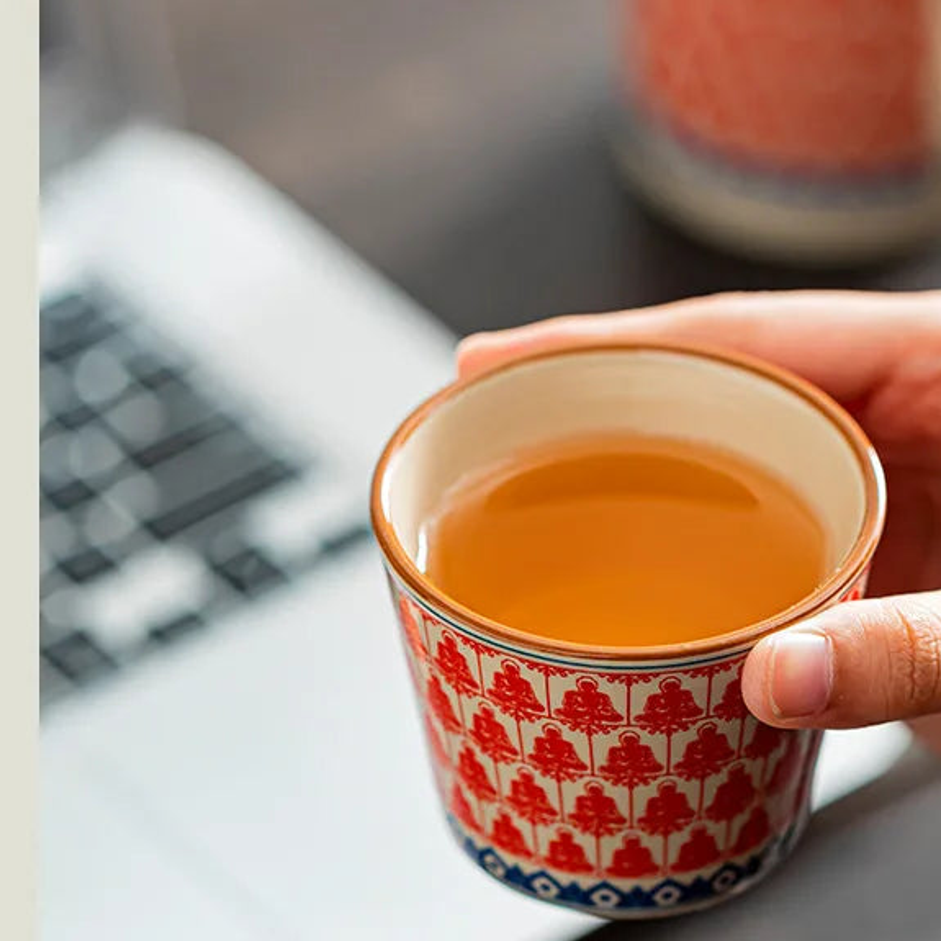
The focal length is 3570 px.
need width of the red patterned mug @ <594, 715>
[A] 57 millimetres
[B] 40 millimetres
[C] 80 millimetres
C
